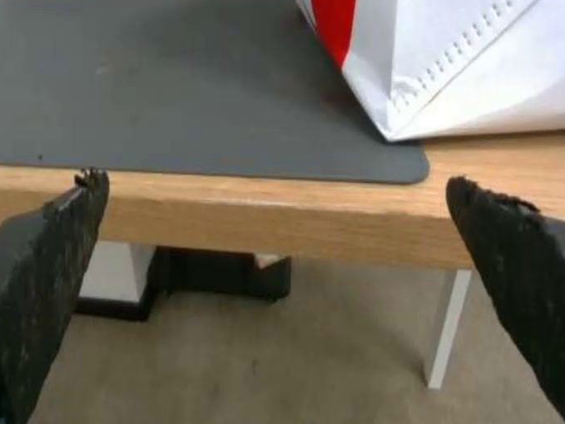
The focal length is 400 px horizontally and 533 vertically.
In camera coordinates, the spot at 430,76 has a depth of 21.2cm.
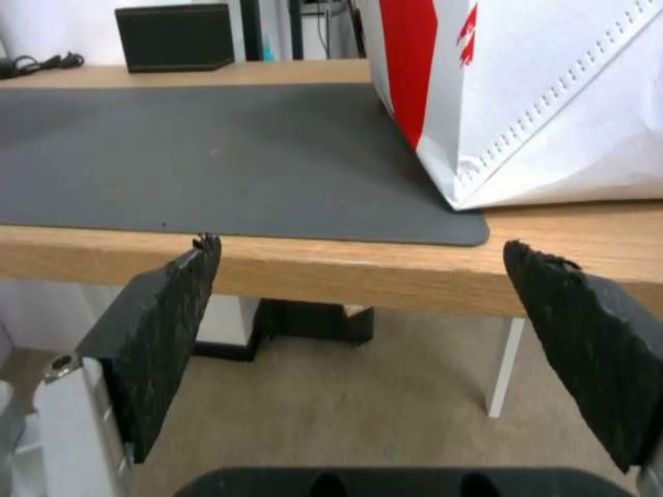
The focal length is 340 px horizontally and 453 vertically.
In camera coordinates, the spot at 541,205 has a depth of 22.4cm.
